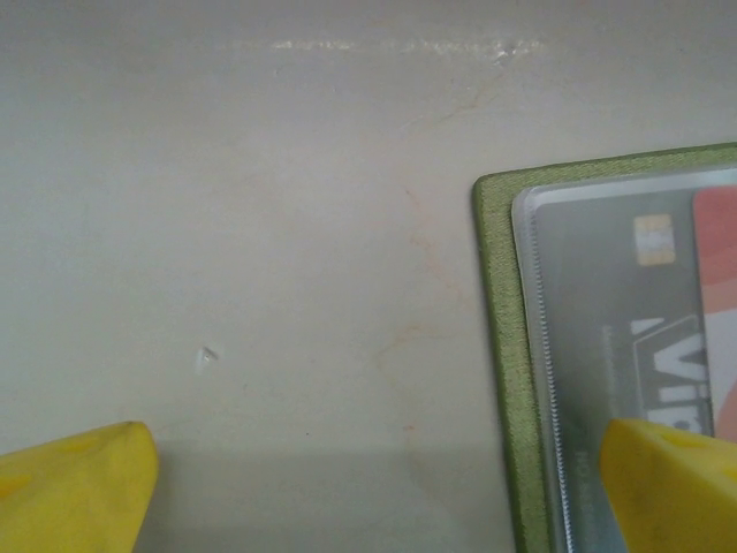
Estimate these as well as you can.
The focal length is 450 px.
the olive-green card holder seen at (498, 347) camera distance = 0.108 m
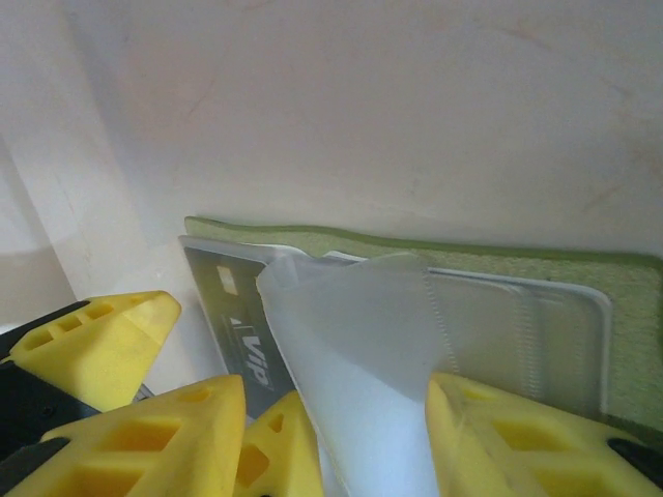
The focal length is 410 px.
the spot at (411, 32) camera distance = 0.074 m
